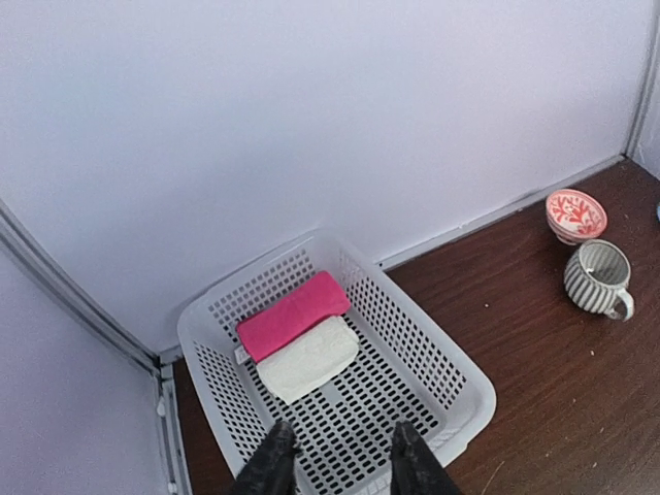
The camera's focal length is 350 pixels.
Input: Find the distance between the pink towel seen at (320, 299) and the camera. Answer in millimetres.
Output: It's roughly 462 millimetres from the lens.
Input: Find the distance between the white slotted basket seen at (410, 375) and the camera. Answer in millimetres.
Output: It's roughly 420 millimetres from the lens.
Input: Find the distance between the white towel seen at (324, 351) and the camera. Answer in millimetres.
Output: It's roughly 431 millimetres from the lens.
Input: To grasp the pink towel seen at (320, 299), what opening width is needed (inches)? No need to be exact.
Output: It's about 2 inches across.
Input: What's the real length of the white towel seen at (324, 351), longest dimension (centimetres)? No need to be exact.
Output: around 13 centimetres
